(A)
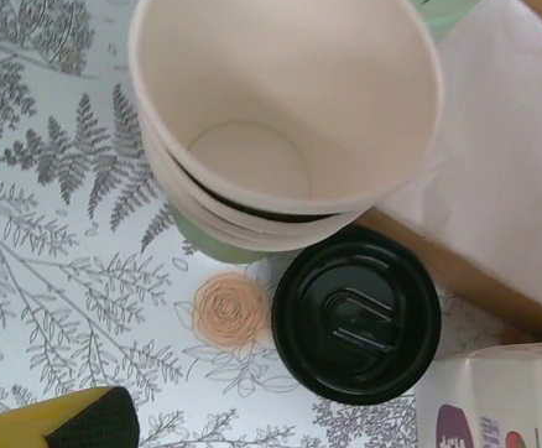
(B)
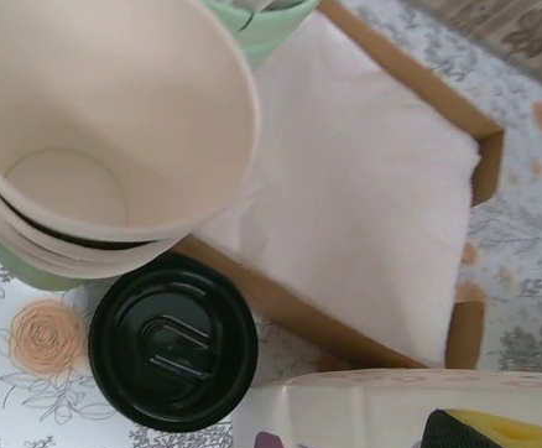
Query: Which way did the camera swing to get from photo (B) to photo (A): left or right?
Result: left
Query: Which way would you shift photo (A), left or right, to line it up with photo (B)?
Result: left
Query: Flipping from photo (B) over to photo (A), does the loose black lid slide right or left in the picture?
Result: right
